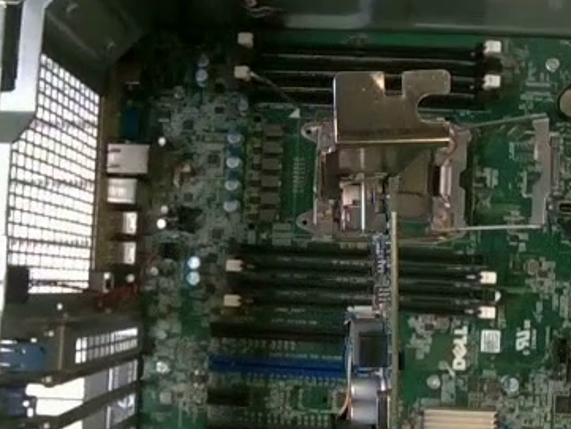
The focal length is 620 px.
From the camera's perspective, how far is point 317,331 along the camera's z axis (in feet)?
1.219

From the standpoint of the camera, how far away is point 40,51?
0.265 meters

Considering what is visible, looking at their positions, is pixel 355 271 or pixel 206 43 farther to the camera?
pixel 206 43

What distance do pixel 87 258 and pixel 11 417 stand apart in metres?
0.104

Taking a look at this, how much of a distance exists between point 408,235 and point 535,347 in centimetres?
10.1

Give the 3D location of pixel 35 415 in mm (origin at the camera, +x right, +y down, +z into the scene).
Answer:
(-106, 85, 262)

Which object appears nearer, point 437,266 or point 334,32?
point 437,266

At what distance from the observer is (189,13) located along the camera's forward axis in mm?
382

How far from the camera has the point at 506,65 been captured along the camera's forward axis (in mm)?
383

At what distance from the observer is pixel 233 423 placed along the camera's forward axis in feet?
1.213

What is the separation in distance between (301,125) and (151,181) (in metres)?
0.098

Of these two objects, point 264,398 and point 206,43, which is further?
point 206,43

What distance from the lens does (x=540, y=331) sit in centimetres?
36.0

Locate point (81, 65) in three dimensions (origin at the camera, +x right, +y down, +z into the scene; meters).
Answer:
(-0.101, -0.073, 0.320)

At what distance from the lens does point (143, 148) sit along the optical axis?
36.8 cm

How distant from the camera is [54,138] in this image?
29.1 centimetres

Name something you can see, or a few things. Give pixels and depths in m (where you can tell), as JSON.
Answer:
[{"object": "motherboard", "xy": [506, 279], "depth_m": 0.366}, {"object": "empty CPU socket", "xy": [381, 170]}]

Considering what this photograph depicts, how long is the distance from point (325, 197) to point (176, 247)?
0.315ft
